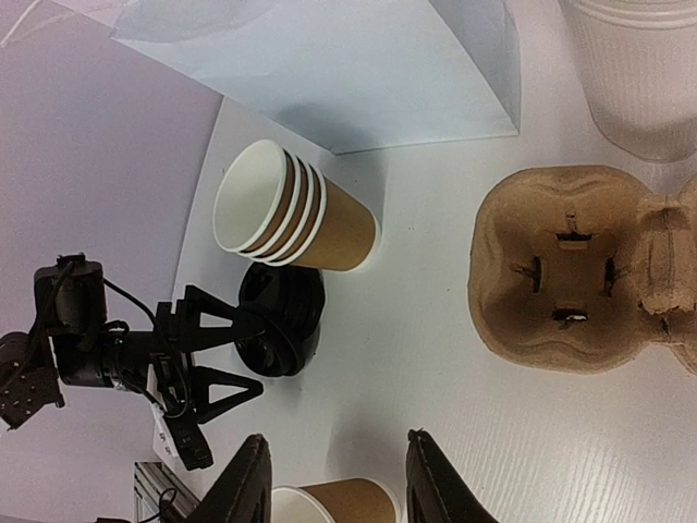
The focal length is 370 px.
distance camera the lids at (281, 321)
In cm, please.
34.4 cm

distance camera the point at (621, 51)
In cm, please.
12.7 cm

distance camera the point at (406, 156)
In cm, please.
34.2 cm

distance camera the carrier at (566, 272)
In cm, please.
19.6 cm

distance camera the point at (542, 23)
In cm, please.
26.5 cm

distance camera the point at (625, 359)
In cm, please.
13.5 cm

